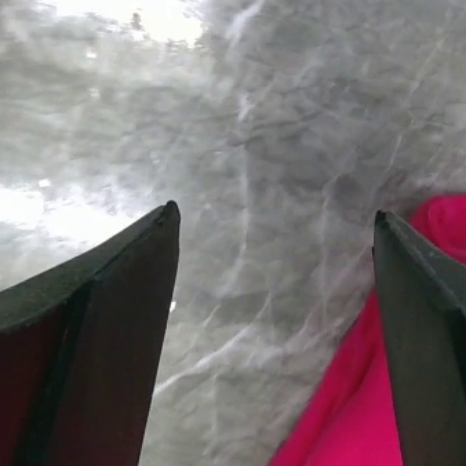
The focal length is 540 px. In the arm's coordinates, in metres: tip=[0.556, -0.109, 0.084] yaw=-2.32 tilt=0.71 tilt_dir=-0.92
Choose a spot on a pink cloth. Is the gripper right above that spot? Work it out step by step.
Pink cloth: at (346, 432)
Going straight down, the gripper lands at: (258, 170)
Error right in the picture ≈ 0.033 m
Error up in the picture ≈ -0.103 m
Picture right, in the arm's axes = (cos(yaw), sin(yaw)) = (cos(-2.32), sin(-2.32)) = (-0.681, -0.732)
Picture up, in the arm's axes = (-sin(yaw), cos(yaw)) = (0.732, -0.681)
Move = error right × picture right + error up × picture up = 0.033 × (-0.681, -0.732) + (-0.103) × (0.732, -0.681) = (-0.098, 0.046) m
New position = tip + move = (0.556, -0.109) + (-0.098, 0.046) = (0.458, -0.063) m
Length of the move = √((-0.098)² + 0.046²) = 0.108 m
Lined up (within 0.02 m)? 0.108 ≥ 0.02, so no
